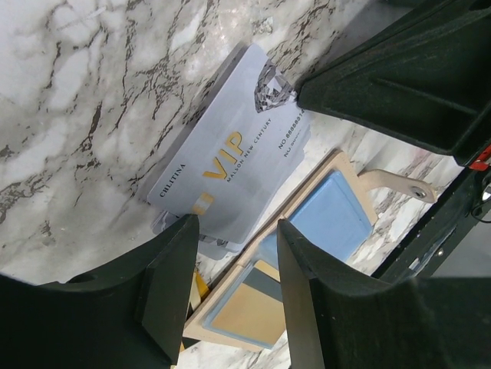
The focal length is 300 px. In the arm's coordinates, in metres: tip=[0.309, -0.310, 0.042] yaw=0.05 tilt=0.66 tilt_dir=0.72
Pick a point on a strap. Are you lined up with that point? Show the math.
Strap: at (399, 184)
Where the gripper would land, going straight down: (220, 211)
Error right in the picture: about 0.131 m
Error up in the picture: about -0.011 m (as if seen from straight overhead; perspective puts the point's pixel above the landing spot)
Picture right, in the arm's axes = (cos(yaw), sin(yaw)) = (cos(0.05), sin(0.05)) = (0.999, 0.050)
Picture up, in the arm's axes = (-sin(yaw), cos(yaw)) = (-0.050, 0.999)
Move = error right * picture right + error up * picture up = 0.131 * (0.999, 0.050) + (-0.011) * (-0.050, 0.999) = (0.131, -0.004) m
New position = tip + move = (0.309, -0.310) + (0.131, -0.004) = (0.440, -0.314) m
Length of the move = sqrt(0.131^2 + (-0.004)^2) = 0.131 m
Lined up (within 0.02 m)? 0.131 >= 0.02, so no
